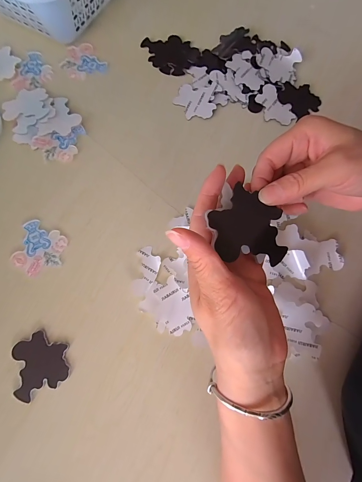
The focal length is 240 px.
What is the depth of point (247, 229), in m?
0.177
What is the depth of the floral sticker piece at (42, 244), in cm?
29.4
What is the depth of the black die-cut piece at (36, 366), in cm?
26.5
